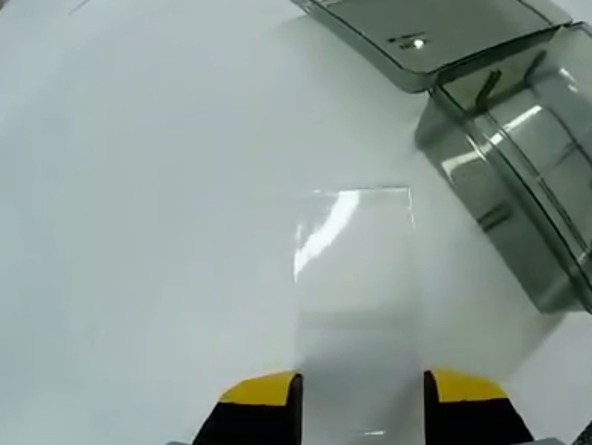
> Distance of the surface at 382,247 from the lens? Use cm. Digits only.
13
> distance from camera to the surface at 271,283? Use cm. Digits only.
14
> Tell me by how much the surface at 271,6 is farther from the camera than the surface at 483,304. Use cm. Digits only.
7
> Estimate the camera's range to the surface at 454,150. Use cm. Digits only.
12
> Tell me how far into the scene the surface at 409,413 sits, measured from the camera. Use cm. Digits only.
11
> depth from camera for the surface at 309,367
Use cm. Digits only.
12
